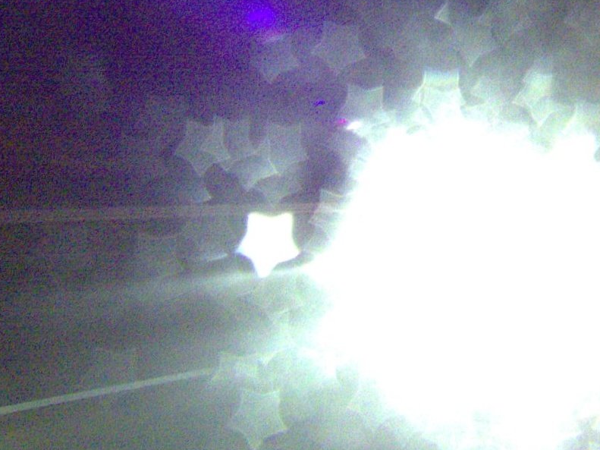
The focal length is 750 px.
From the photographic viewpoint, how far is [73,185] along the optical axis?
104 ft

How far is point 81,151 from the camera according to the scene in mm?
29873

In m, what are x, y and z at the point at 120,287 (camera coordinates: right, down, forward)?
(-2.17, 0.72, 9.59)

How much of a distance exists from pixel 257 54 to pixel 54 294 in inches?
870

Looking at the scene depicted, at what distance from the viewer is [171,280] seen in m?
10.1

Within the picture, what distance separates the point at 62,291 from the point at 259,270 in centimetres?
293

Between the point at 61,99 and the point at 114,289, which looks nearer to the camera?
the point at 114,289

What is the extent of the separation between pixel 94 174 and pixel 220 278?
2293 centimetres

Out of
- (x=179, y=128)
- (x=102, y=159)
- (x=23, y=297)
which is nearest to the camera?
(x=23, y=297)

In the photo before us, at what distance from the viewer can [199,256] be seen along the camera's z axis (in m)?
14.0

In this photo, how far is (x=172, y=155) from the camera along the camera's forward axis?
2965 cm

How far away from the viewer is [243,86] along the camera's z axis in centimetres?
2977

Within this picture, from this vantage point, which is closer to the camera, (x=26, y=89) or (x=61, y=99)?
(x=26, y=89)

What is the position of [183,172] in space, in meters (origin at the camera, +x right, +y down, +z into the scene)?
(-4.91, -2.19, 32.76)

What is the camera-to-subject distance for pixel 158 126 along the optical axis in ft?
109

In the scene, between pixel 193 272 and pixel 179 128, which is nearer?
pixel 193 272

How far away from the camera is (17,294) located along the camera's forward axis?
9.05 m

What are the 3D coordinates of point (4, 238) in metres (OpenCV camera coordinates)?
(-6.80, 0.26, 18.39)

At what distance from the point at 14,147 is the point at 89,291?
2048cm

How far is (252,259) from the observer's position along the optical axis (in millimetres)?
12894

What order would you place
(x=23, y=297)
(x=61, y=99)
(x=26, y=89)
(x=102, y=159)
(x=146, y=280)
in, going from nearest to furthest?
(x=23, y=297)
(x=146, y=280)
(x=102, y=159)
(x=26, y=89)
(x=61, y=99)

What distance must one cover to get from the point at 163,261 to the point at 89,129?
20248mm

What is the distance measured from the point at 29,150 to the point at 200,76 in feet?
23.0
